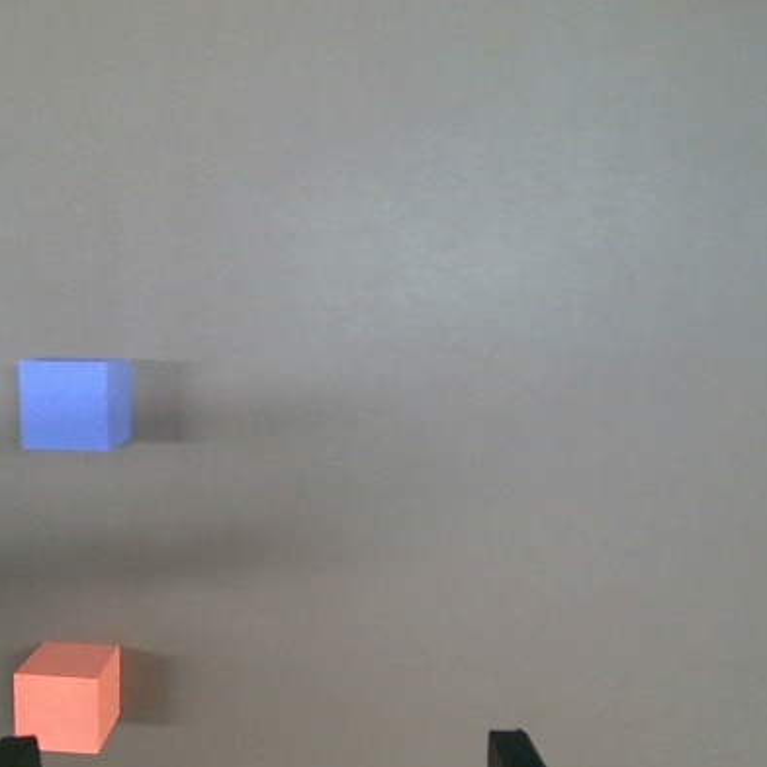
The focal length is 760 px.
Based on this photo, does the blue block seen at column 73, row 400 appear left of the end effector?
Yes

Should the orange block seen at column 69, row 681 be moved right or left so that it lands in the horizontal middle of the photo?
Right

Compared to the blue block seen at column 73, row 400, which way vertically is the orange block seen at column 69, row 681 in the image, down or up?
Down

